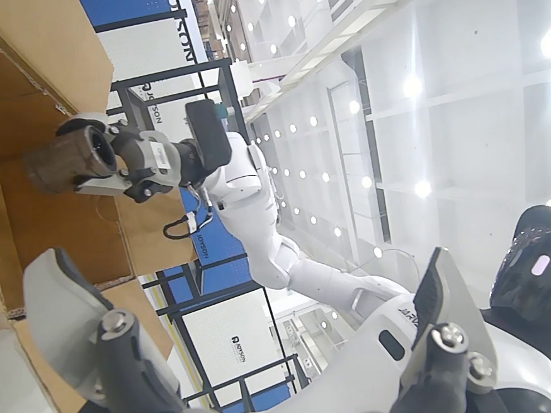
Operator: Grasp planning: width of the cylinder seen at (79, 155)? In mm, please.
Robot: ~50 mm.
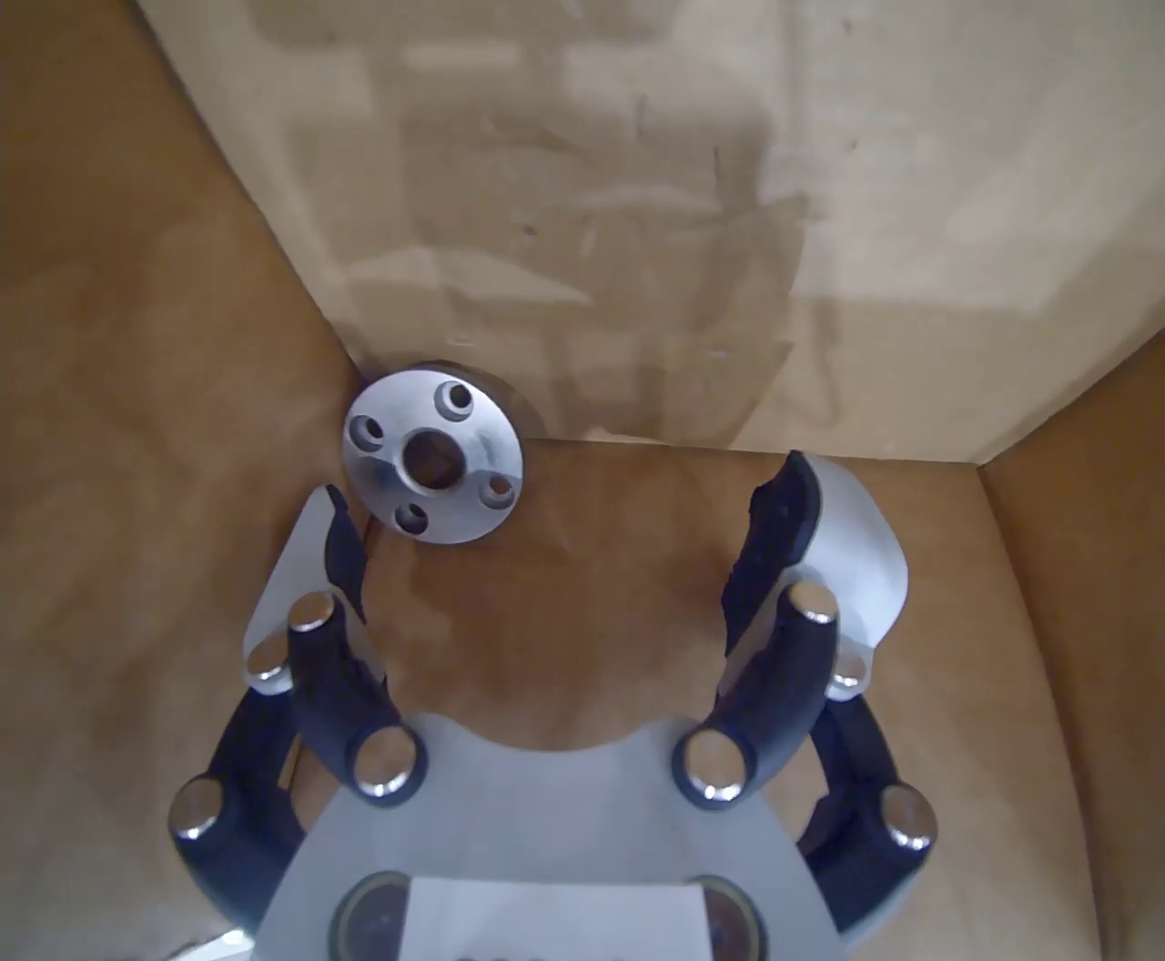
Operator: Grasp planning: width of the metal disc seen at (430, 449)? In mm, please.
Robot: ~59 mm.
